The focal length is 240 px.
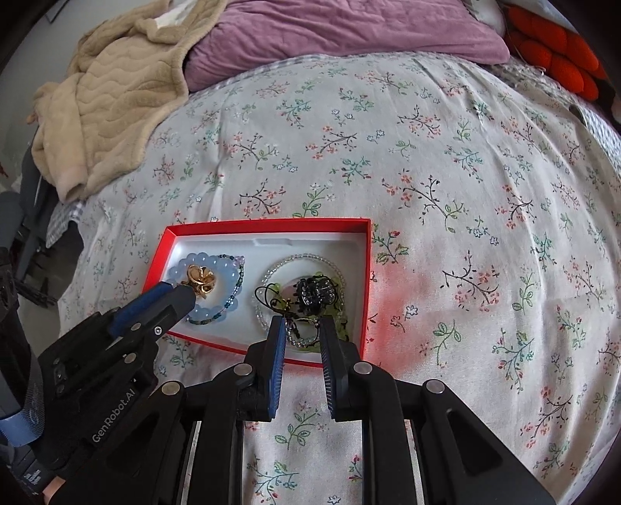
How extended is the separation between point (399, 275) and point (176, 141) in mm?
384

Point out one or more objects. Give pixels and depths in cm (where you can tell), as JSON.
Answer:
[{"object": "pale blue bead bracelet", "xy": [229, 278]}, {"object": "clear bead bracelet", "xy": [299, 258]}, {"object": "chain", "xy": [305, 336]}, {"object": "gold ornament", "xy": [200, 278], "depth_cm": 17.4}, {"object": "orange plush", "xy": [555, 58]}, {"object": "red box", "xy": [268, 225], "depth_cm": 17.1}]

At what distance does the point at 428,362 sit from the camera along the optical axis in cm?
13.9

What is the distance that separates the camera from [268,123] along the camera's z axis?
0.28m

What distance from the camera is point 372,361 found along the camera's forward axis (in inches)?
6.26

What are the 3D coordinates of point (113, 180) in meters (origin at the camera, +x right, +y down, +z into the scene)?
(-0.417, -0.181, 0.375)

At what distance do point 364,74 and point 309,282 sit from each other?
320mm

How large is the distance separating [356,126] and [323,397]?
0.925 feet

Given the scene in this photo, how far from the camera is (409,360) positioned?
5.72 inches

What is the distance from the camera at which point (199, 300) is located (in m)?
0.17

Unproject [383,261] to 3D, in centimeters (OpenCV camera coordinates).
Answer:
(6.5, -0.1, 18.8)

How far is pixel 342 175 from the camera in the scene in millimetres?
229

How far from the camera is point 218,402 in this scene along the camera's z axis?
62 mm

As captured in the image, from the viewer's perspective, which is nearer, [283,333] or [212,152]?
[283,333]

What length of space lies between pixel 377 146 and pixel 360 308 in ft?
0.62

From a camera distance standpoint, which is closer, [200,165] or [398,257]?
[398,257]

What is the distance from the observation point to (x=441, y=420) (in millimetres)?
50

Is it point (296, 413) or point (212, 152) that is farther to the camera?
point (212, 152)
